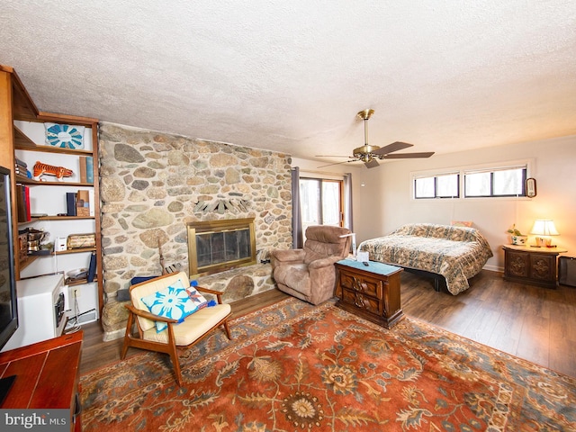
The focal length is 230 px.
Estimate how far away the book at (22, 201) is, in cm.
192.2
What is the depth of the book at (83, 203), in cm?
268.6
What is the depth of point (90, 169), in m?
2.684
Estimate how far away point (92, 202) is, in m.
2.760
